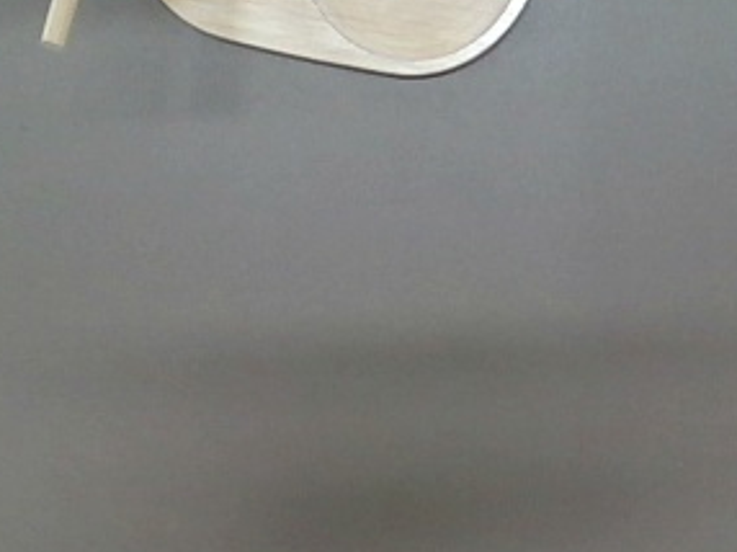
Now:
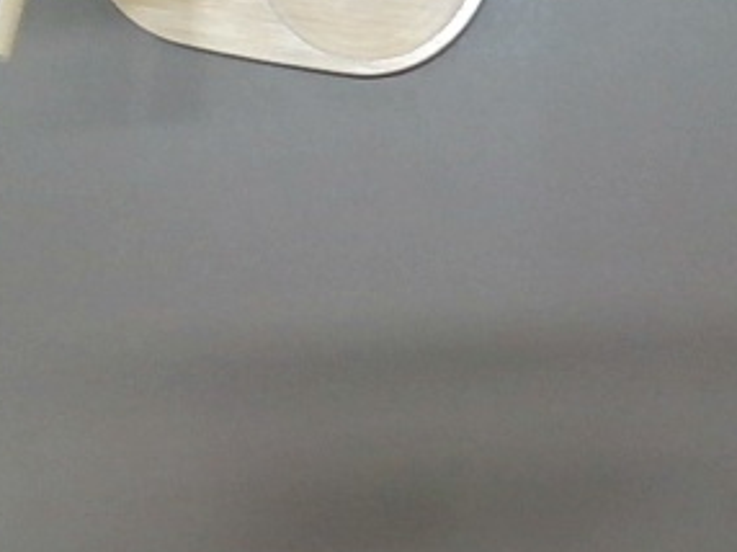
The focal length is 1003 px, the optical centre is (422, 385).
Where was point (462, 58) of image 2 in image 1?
[503, 61]
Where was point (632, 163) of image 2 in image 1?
[669, 172]
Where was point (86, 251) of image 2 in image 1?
[120, 242]
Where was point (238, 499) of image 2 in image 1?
[263, 494]
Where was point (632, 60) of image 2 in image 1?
[673, 69]
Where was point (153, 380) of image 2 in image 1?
[182, 373]
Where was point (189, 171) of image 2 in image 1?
[226, 166]
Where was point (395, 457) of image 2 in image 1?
[422, 458]
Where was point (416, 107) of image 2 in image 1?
[455, 108]
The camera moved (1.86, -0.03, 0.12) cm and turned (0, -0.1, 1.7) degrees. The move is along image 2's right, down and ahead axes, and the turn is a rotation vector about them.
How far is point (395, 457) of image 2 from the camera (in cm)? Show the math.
Match in image 1: (422, 458)
Lens distortion: small
Corrected for the turn = (422, 458) rotated by (0, 0.1, -1.7) degrees = (426, 458)
Shift in x = 426 − 395 = 31 px
Pixels from centre = 426 − 422 = 4 px
Depth = (focal length × move right − pixels from centre × move ahead) ÷ shift = (1003 × 1.86 − 4 × 0.12) ÷ 31 = (1865.58 − 0.48) ÷ 31 = 1865.1 ÷ 31 = 60.2 cm
